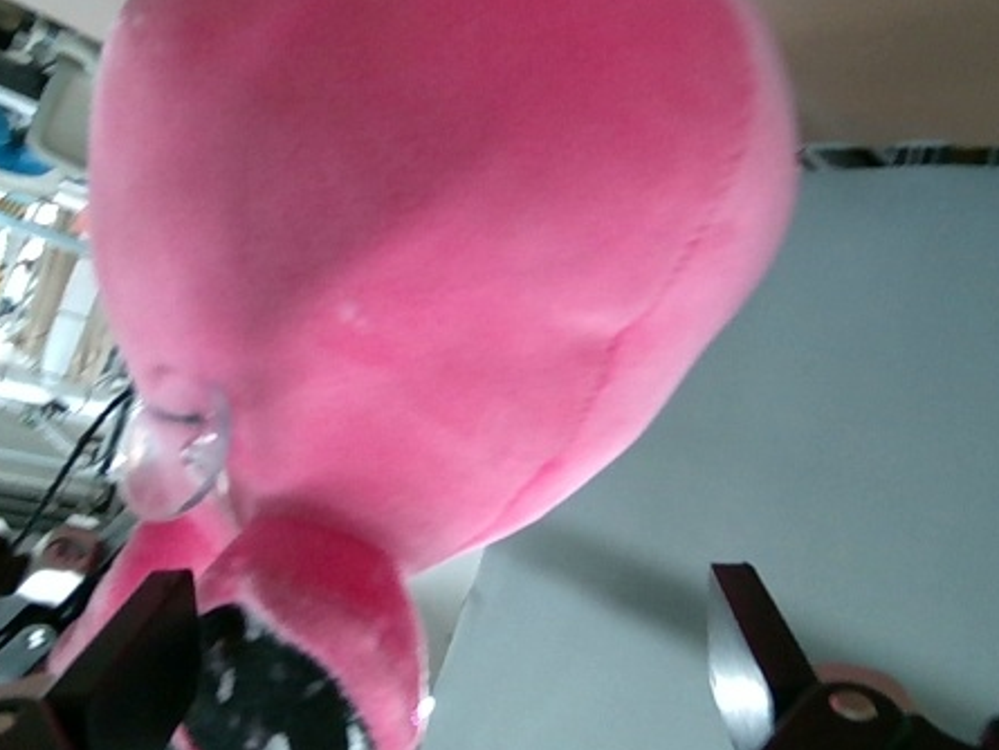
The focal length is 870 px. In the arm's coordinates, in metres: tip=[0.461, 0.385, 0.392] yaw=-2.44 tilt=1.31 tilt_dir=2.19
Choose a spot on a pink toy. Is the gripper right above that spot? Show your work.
Pink toy: pixel (445, 169)
Going straight down, the gripper lands: above the picture
Error right in the picture: about -0.033 m
Error up in the picture: about -0.036 m
Picture right, in the arm's axes = (cos(yaw), sin(yaw)) = (cos(-2.44), sin(-2.44)) = (-0.764, -0.645)
Picture up, in the arm's axes = (-sin(yaw), cos(yaw)) = (0.645, -0.764)
Move = error right * picture right + error up * picture up = -0.033 * (-0.764, -0.645) + (-0.036) * (0.645, -0.764) = (0.002, 0.049) m
Target = tip + move = (0.461, 0.385) + (0.002, 0.049) = (0.463, 0.434) m
Length of the move = sqrt(0.002^2 + 0.049^2) = 0.049 m
Lined up (within 0.02 m)? 0.049 >= 0.02, so no
